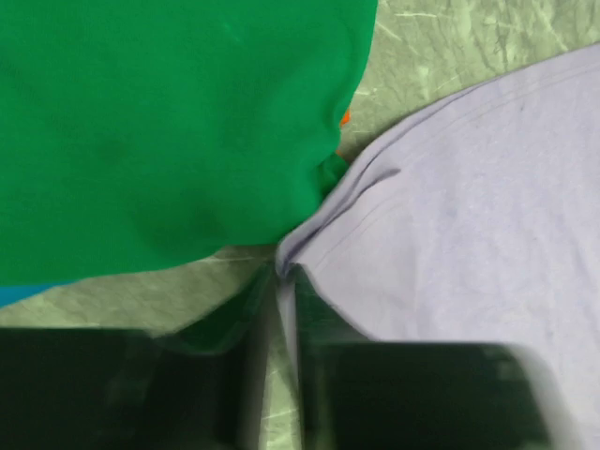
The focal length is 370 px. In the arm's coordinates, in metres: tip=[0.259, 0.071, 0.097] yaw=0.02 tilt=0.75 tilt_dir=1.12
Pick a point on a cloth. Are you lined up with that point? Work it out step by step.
Cloth: pixel (457, 234)
Spot straight below the gripper: (235, 225)
Offset right in the image ~ 0.172 m
Offset up in the image ~ -0.018 m
Image right, in the arm's axes = (cos(yaw), sin(yaw)) = (cos(0.02), sin(0.02)) = (1.000, 0.020)
Image up, in the arm's axes = (-sin(yaw), cos(yaw)) = (-0.020, 1.000)
Move = offset right * image right + offset up * image up = 0.172 * (1.000, 0.020) + (-0.018) * (-0.020, 1.000) = (0.172, -0.015) m
Target = tip + move = (0.259, 0.071) + (0.172, -0.015) = (0.431, 0.056) m
Distance to move = sqrt(0.172**2 + (-0.015)**2) = 0.173 m
Lined up (within 0.02 m)? 0.173 >= 0.02, so no
